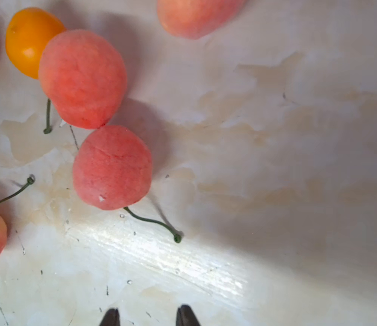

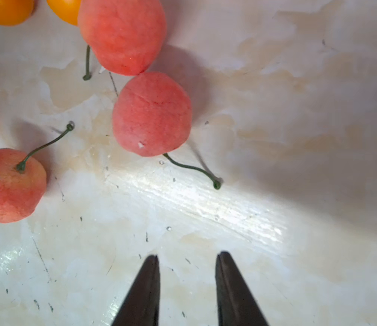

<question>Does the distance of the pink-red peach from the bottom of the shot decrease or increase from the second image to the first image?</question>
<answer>Decrease</answer>
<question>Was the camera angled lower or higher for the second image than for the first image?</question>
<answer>Lower</answer>
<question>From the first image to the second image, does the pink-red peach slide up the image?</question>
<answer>Yes</answer>
